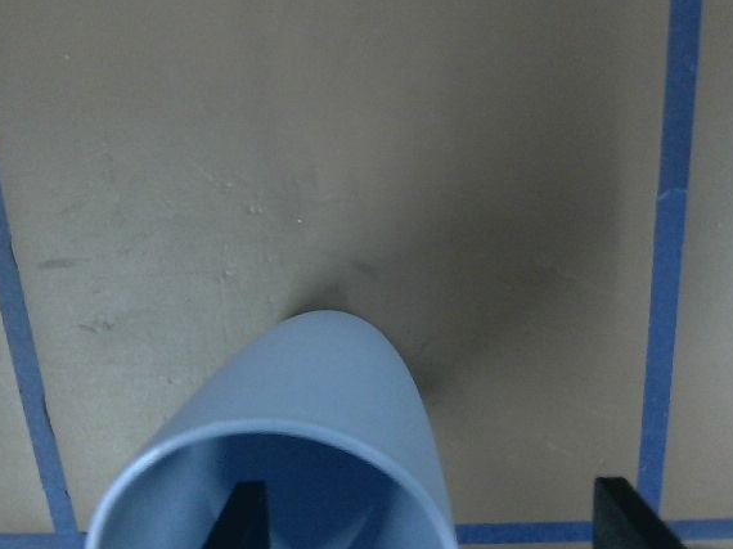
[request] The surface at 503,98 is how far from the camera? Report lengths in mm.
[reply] It's roughly 195 millimetres from the lens.
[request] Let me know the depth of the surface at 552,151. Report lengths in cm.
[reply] Estimated at 19.9 centimetres.
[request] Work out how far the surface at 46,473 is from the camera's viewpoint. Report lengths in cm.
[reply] It's about 24.2 centimetres away.
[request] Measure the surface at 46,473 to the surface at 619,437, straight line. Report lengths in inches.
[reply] Just about 8.9 inches.
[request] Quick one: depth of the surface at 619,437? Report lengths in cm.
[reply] The camera is 22.5 centimetres from the surface at 619,437.
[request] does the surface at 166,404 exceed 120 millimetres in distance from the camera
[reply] Yes
